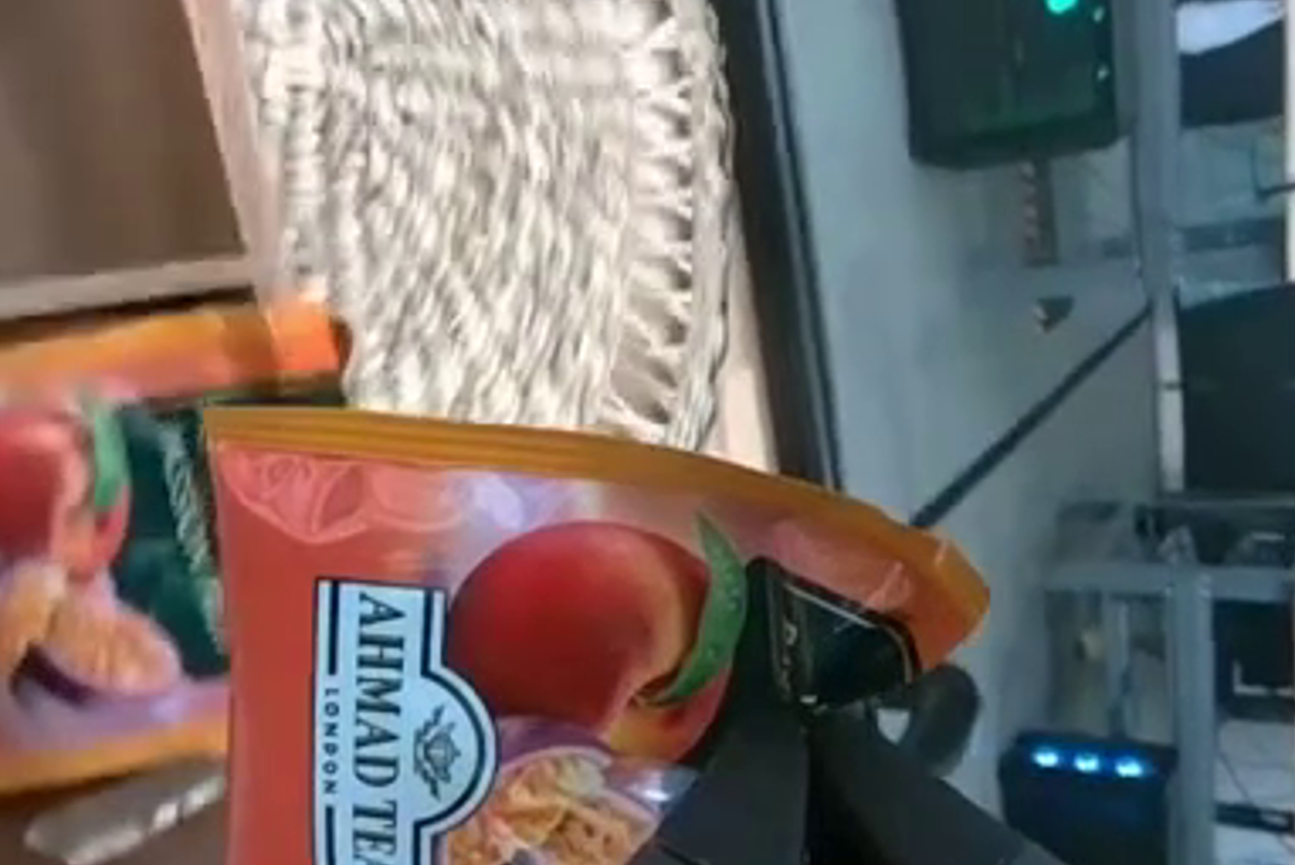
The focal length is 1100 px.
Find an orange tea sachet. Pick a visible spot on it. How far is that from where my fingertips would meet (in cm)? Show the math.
Where the fingertips would meet: pixel (801, 741), depth ≈ 10.9 cm
Orange tea sachet: pixel (18, 459), depth ≈ 14.0 cm
Ahead = object depth − fingertip depth = 14.0 − 10.9 = 3.1 cm
Right of the fingertips ≈ -9.7 cm
Down from the fingertips ≈ -3.0 cm
Distance = √(ahead² + right² + down²) = √(3.1² + (-9.7)² + (-3.0)²) = 10.6 cm
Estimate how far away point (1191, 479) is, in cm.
368.0
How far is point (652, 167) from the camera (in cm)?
34.9
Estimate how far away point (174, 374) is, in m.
0.149
